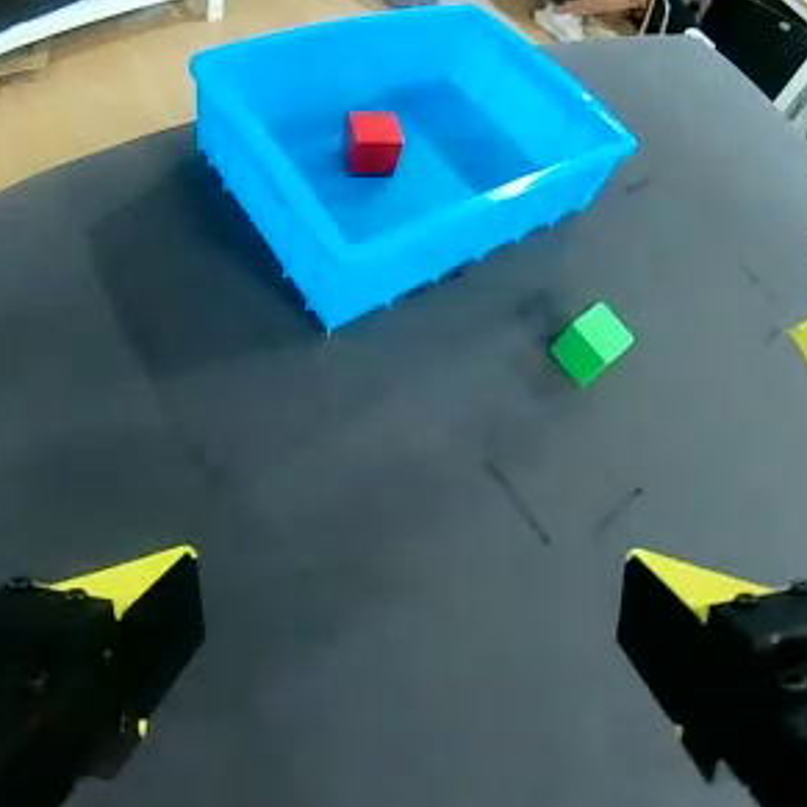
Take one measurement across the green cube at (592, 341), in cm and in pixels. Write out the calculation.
Physical size ~ 4.2 cm
Edges: (563, 367), (620, 319)
Apparent size = sqrt((620 - 563)**2 + (367 - 319)**2) = 75 px
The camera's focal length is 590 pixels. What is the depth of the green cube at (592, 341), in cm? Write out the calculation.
Depth = focal length * physical size / apparent size = 590 * 4.2 / 75 = 33.0 cm
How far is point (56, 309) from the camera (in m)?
0.265
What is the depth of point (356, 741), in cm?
20.2
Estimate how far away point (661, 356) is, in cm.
34.9
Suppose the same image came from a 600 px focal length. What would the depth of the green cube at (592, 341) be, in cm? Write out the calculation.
Depth = focal length * physical size / apparent size = 600 * 4.2 / 75 = 33.6 cm
